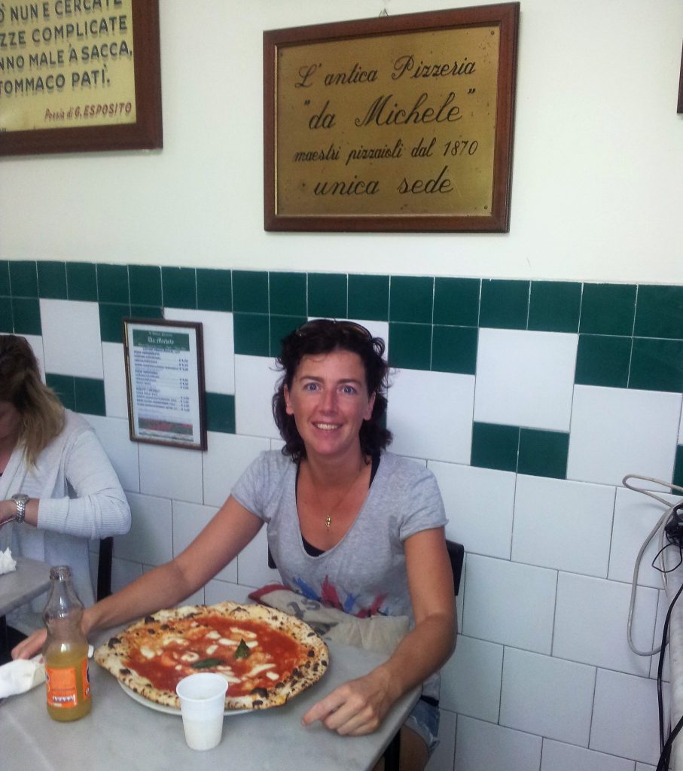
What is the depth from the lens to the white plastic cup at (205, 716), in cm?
98.1
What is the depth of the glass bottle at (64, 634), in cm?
107.3
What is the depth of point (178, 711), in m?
1.056
